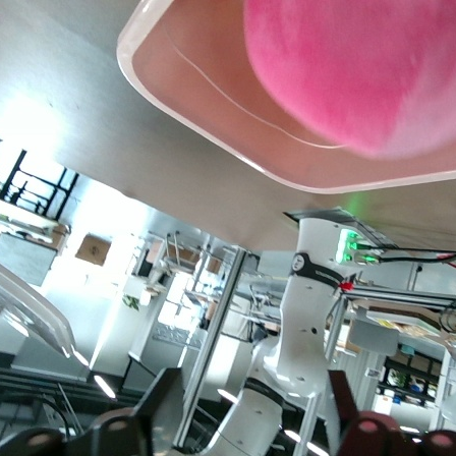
Operator: How far away is the toy at x=402, y=72 from the hand's fingertips, in inches? A rough figure will do. Tell me briefly.
Robot: 9 in in a straight line.
